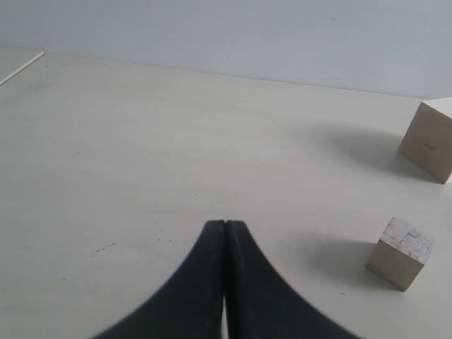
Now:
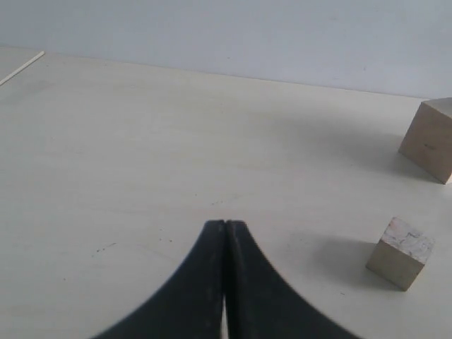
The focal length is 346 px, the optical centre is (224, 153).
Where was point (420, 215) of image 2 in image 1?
[420, 215]
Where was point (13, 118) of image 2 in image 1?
[13, 118]
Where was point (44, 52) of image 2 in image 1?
[44, 53]
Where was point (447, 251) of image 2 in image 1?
[446, 251]
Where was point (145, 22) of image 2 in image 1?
[145, 22]
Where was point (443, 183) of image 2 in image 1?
[443, 183]
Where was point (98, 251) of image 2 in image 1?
[97, 251]
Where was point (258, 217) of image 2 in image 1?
[257, 217]
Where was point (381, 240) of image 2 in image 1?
[381, 240]
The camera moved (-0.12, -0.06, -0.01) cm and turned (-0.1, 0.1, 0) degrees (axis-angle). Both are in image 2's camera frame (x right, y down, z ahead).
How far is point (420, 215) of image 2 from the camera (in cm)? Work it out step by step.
Match in image 1: (420, 215)
Lens distortion: small
With the camera's turn undone = (420, 215) rotated by (0.1, -0.1, 0) degrees = (419, 214)
Shift in x = 419 - 420 = -1 px, too small to triangulate
Estimated depth ~ 39.4 cm
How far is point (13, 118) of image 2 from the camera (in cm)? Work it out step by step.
Match in image 1: (13, 118)
Lens distortion: small
With the camera's turn undone = (13, 118) rotated by (0.1, -0.1, 0) degrees = (12, 117)
Shift in x = 12 - 13 = -1 px, too small to triangulate
Estimated depth ~ 46.9 cm
